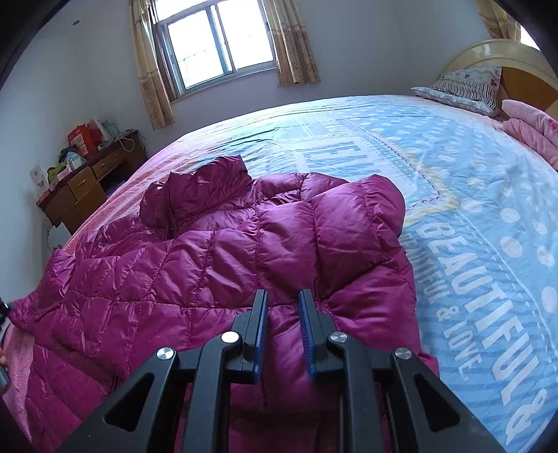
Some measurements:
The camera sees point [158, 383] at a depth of 1.9in.
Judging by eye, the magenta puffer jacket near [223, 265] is 6.2in from the camera.
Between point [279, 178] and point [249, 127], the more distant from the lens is point [249, 127].
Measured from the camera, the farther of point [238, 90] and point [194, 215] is point [238, 90].
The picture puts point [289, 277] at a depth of 5.5in.
